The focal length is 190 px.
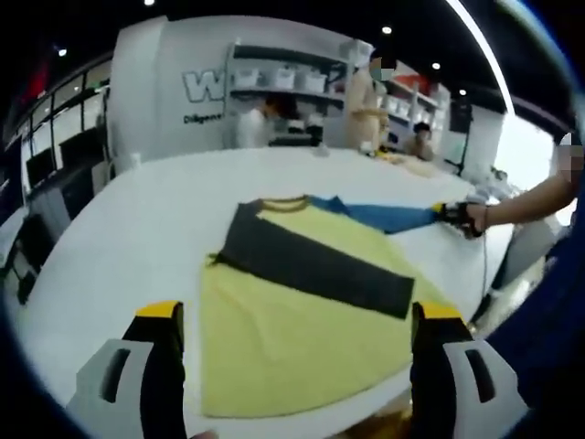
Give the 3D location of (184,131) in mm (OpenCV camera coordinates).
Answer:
(-1529, -1192, 2107)

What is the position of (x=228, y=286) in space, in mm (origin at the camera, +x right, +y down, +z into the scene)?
(-98, 96, 255)

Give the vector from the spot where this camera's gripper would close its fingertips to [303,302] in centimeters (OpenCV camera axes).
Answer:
(1.1, 6.1, 12.3)

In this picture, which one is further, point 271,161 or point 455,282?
point 271,161

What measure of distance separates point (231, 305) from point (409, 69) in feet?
16.72

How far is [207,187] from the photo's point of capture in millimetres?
551

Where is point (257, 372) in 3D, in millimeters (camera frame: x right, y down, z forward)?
(-43, 164, 157)

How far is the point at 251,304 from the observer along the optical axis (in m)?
0.24

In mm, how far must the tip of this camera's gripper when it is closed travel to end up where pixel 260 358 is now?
121

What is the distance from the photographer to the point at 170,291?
231mm

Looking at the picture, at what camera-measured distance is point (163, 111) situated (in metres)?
1.79

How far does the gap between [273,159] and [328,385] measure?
0.86 m

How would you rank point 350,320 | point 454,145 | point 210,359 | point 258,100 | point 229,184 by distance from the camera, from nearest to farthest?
1. point 210,359
2. point 350,320
3. point 229,184
4. point 258,100
5. point 454,145

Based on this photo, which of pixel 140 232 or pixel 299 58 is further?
pixel 299 58

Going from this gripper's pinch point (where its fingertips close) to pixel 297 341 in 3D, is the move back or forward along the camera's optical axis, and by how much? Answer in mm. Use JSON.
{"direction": "forward", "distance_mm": 72}

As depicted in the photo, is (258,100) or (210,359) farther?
(258,100)

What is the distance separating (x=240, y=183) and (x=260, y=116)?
1.04 m

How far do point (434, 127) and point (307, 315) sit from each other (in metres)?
4.91

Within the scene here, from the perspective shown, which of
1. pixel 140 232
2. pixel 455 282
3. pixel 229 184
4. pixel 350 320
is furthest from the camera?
pixel 229 184

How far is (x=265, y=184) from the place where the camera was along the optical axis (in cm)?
59.7

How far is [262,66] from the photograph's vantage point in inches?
79.54

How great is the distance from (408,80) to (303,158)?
13.932ft

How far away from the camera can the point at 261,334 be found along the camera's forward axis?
20.0cm

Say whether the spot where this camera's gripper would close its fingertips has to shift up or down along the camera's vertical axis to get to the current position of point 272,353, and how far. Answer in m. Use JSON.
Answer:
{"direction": "down", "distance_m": 0.100}

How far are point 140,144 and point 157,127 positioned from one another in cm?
31.5

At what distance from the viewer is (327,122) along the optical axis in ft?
7.06

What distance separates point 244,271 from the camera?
28.3cm
